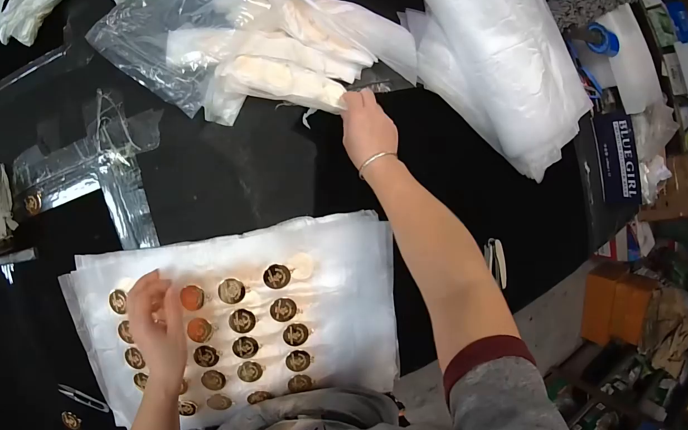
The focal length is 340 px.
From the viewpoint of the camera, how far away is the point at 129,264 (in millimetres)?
405

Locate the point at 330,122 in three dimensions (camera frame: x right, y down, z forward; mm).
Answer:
(-17, -140, 505)

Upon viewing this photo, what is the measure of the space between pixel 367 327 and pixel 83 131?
0.536m

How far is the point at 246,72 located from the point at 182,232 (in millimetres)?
253

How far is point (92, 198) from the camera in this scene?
397 mm

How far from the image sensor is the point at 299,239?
47.3cm

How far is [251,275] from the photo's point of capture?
464 mm

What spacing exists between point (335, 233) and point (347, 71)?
9.85 inches

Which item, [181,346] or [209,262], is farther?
[209,262]

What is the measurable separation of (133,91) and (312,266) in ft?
1.242

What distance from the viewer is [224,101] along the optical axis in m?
0.448

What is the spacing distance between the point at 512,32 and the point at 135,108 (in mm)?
605

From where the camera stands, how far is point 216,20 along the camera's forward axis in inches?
15.75

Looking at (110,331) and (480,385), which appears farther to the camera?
(110,331)

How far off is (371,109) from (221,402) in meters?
0.489

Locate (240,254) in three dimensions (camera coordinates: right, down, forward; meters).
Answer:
(-0.142, 0.054, 0.457)

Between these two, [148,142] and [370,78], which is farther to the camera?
[370,78]

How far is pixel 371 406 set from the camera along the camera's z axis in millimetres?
451

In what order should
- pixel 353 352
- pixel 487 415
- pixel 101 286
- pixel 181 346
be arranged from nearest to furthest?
pixel 487 415 → pixel 181 346 → pixel 101 286 → pixel 353 352

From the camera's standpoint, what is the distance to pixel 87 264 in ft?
1.258

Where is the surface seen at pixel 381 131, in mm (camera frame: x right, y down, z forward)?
(52, -110, 447)

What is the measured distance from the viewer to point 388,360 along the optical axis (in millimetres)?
528

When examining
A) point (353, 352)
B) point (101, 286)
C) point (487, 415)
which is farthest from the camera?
point (353, 352)
